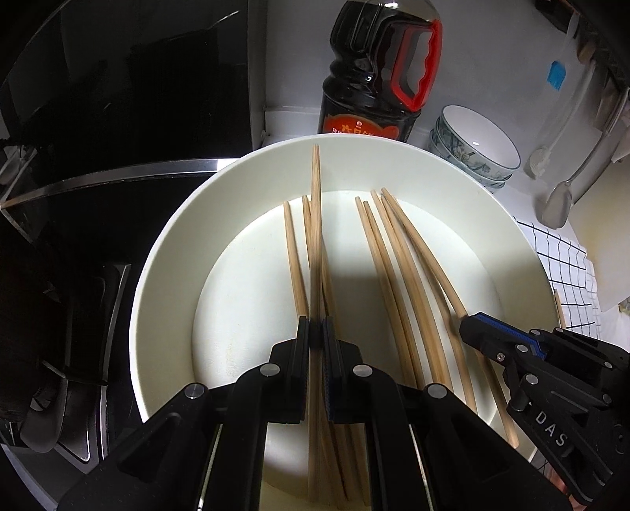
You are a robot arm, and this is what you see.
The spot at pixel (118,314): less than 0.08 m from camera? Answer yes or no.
No.
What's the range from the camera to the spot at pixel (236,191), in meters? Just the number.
0.156
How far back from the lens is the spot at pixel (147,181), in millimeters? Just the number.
239
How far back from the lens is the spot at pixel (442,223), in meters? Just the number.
0.214
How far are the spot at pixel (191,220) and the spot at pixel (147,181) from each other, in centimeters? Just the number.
19.3
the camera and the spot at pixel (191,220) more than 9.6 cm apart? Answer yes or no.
Yes.
